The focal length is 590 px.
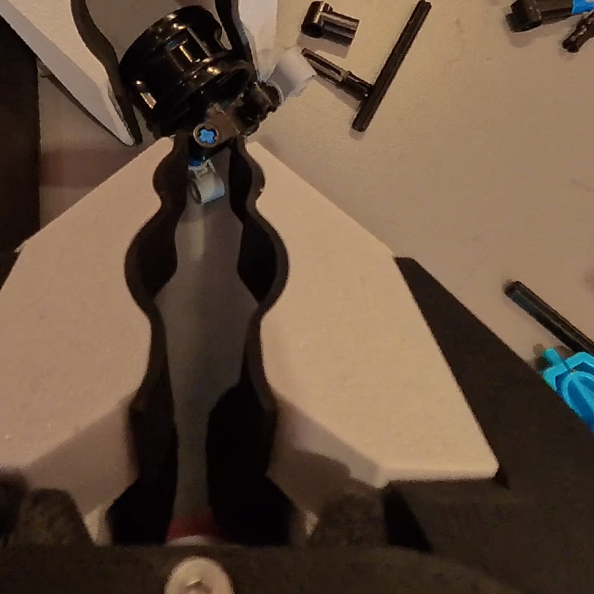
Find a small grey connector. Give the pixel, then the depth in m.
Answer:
(204, 179), 0.154 m

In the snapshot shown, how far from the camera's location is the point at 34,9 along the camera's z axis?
11.6 cm

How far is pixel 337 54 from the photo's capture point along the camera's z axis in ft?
0.558

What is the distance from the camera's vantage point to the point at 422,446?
0.073m

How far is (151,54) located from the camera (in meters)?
0.134

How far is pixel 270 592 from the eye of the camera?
0.056m
